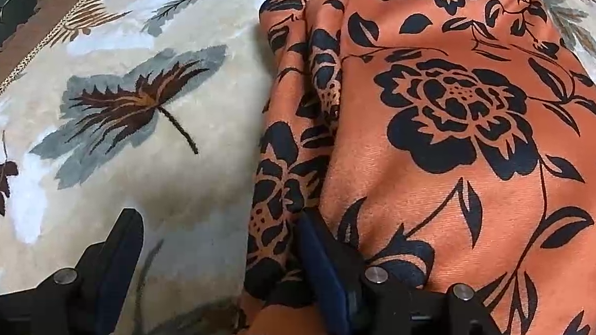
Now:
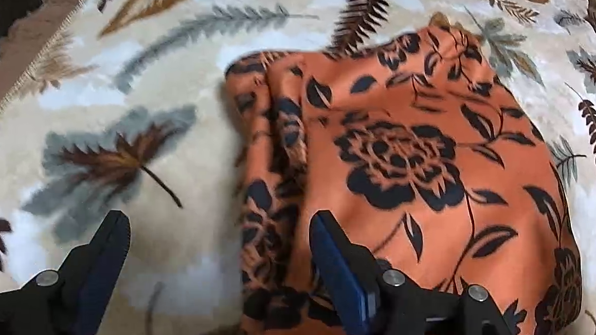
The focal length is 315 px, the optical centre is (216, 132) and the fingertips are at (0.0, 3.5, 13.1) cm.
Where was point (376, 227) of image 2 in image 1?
[420, 195]
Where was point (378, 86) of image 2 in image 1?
[433, 28]
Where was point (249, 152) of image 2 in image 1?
[275, 93]
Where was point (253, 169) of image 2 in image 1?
[277, 111]
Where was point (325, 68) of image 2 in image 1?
[371, 5]
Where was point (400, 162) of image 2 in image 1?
[459, 110]
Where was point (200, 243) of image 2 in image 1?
[211, 195]
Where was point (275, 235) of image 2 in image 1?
[297, 193]
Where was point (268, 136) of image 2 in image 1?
[298, 73]
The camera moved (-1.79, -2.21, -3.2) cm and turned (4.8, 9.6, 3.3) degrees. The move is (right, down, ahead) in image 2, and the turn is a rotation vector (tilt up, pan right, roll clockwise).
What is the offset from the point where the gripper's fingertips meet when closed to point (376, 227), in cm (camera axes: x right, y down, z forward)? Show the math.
Same point in image 1: (420, 195)
Lens distortion: too large to triangulate
Depth ≈ 12.1 cm
Right of the camera ≈ 7.0 cm
Down from the camera ≈ 4.1 cm
From the fingertips = (right, down, depth) − fingertips = (7.0, 4.1, 12.1) − (0.0, 3.5, 13.1) = (7.0, 0.6, -1.0) cm
If I closed now, would that point be between the fingertips? no
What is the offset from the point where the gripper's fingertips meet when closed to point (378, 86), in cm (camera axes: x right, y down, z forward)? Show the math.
Same point in image 1: (433, 28)
Lens distortion: too large to triangulate
Depth ≈ 20.9 cm
Right of the camera ≈ 12.0 cm
Down from the camera ≈ -3.4 cm
From the fingertips = (right, down, depth) − fingertips = (12.0, -3.4, 20.9) − (0.0, 3.5, 13.1) = (12.0, -6.9, 7.8) cm
If I closed now, would that point be between the fingertips? no
